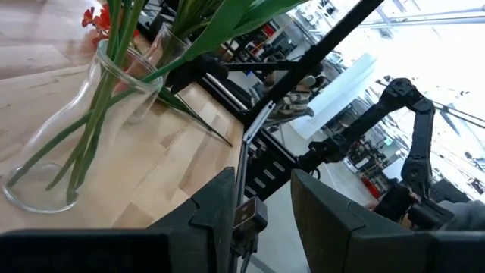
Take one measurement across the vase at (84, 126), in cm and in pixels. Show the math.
True size ≈ 15.1 cm
Opposite edges: (24, 209), (138, 53)
Size in pixels = sqrt((138 - 24)^2 + (209 - 53)^2) = 193 px
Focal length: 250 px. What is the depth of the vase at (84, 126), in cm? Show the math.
Depth = focal length * true size / size in pixels = 250 * 15.1 / 193 = 19.6 cm
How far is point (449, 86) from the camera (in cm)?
397.8
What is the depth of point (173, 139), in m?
0.414
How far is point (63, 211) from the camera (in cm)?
20.8
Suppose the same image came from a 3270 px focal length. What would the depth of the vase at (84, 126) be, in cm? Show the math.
Depth = focal length * true size / size in pixels = 3270 * 15.1 / 193 = 255.8 cm
